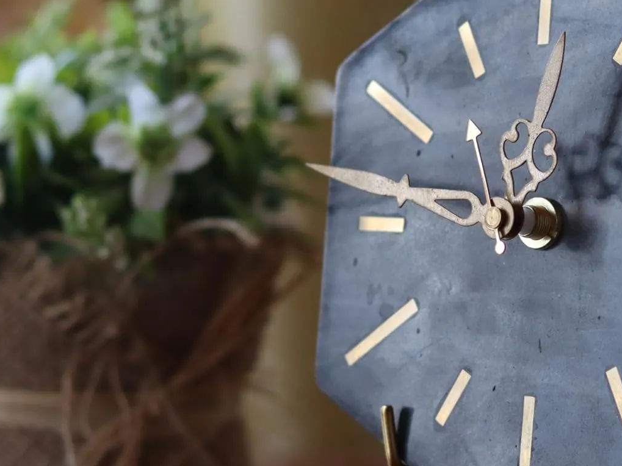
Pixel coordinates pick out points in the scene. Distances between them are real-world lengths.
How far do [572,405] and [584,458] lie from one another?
0.02m

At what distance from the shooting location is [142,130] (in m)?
0.75

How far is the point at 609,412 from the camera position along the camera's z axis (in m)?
0.56

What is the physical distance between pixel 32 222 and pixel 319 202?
47 centimetres

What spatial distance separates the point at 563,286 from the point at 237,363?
0.29 metres

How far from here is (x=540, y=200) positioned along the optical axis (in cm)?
58

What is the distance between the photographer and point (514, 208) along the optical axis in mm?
582

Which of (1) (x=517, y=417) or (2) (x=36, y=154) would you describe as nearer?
(1) (x=517, y=417)

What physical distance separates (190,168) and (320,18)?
1.99 ft

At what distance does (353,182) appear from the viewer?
0.66 metres

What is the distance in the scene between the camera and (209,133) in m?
0.80

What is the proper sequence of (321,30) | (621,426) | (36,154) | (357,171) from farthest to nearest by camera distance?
(321,30) > (36,154) > (357,171) > (621,426)

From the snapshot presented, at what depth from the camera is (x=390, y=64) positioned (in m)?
0.67

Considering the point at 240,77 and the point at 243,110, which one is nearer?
the point at 243,110

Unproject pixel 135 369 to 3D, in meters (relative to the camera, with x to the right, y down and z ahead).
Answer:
(-0.09, 0.07, 0.78)

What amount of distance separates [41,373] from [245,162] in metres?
0.15

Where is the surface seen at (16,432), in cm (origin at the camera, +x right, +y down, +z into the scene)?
(-15, 10, 79)

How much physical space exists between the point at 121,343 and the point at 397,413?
190 mm

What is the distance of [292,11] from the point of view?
1348 mm

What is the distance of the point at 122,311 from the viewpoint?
0.77 m

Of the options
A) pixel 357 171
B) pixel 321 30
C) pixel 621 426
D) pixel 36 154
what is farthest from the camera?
pixel 321 30

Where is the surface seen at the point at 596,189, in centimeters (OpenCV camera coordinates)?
(11, -2, 57)
